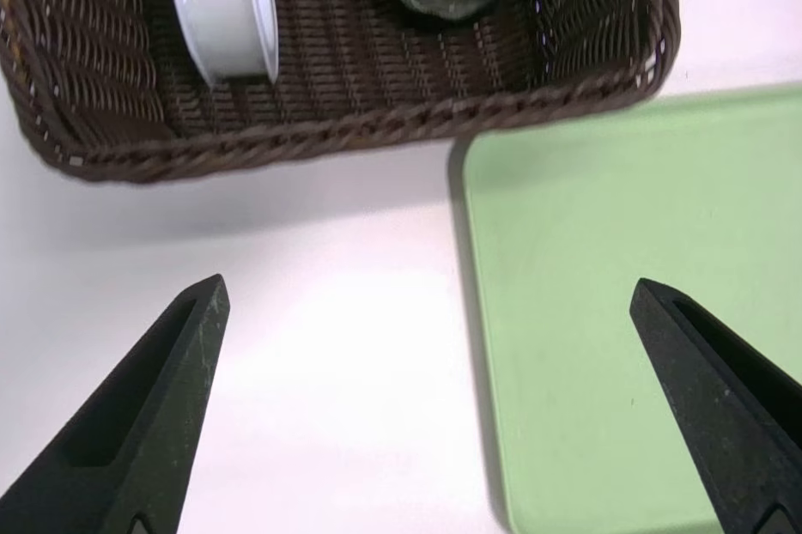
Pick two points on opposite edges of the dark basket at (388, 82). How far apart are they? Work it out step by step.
Real span ~ 28.5 cm
Edges: (10, 91), (654, 91)
Apparent span = 654 - 10 = 644 px
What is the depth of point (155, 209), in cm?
34.1
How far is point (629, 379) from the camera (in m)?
0.341
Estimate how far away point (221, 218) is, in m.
0.342
